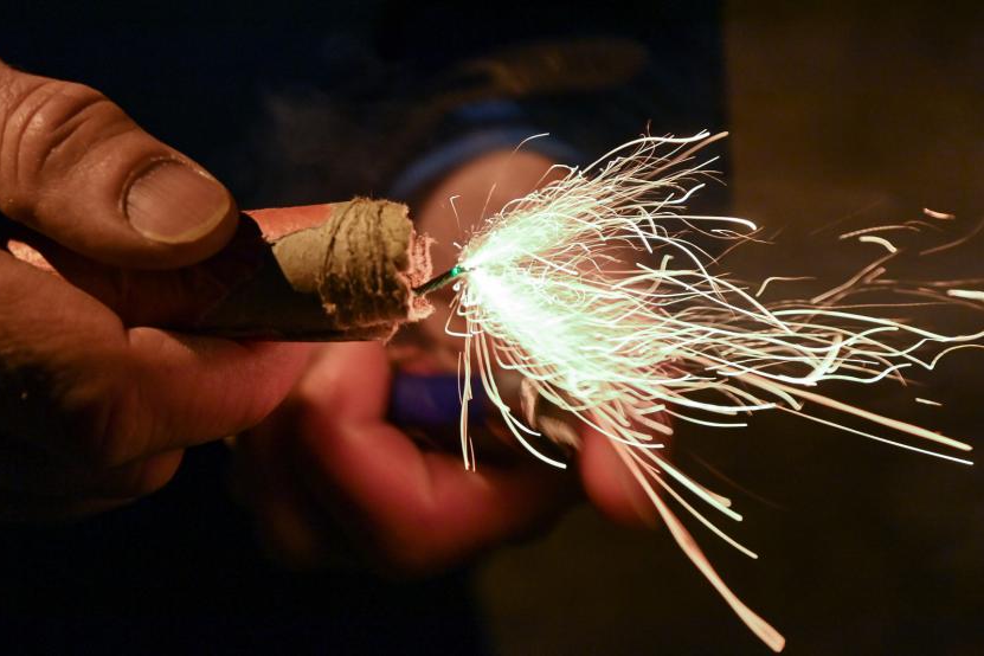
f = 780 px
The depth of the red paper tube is 143 millimeters.
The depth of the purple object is 210 millimeters.
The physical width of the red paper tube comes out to 25 millimeters.
